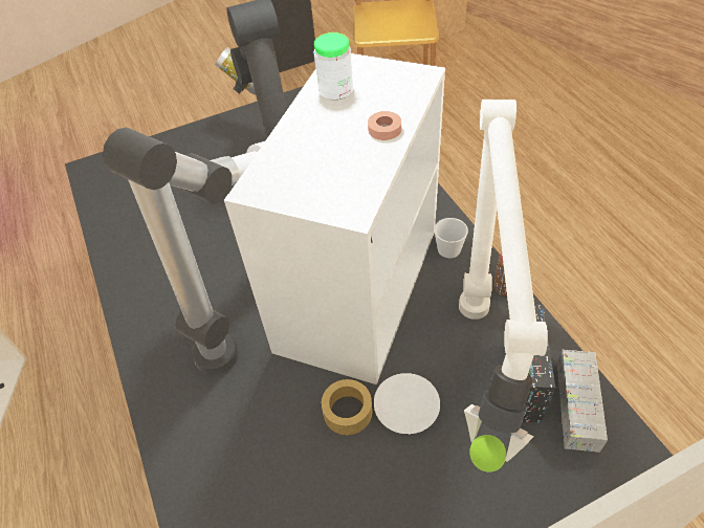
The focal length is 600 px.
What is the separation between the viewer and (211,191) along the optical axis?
1216 millimetres

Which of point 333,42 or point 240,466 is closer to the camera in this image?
point 333,42

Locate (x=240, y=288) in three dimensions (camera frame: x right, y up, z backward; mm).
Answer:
(-294, -65, -1597)

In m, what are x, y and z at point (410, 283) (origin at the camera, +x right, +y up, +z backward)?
(0.149, -0.050, -1.553)

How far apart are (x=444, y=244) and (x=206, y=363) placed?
26.07 inches

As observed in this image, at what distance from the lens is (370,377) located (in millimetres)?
1377

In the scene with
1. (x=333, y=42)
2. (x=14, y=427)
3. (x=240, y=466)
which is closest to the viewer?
(x=333, y=42)

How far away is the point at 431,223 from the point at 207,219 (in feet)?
2.127

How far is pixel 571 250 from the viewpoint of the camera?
2.727 metres

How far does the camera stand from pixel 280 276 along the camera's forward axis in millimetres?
1188

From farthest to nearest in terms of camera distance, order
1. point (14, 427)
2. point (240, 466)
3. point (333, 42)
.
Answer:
point (14, 427), point (240, 466), point (333, 42)

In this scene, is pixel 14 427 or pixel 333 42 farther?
pixel 14 427

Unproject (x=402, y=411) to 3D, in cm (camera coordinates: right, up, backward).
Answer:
(11.3, -32.7, -134.3)

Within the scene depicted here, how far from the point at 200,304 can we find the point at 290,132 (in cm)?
40.5

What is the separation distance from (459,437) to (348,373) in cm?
28.6

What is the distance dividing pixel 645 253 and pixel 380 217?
1.824m

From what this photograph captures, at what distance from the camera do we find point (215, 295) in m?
1.586

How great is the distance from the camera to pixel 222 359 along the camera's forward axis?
142.0 cm

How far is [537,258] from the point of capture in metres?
2.712

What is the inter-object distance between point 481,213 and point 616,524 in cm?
70.9

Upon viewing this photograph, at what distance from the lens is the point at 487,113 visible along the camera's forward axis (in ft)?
3.744

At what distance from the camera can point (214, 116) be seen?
2.082m
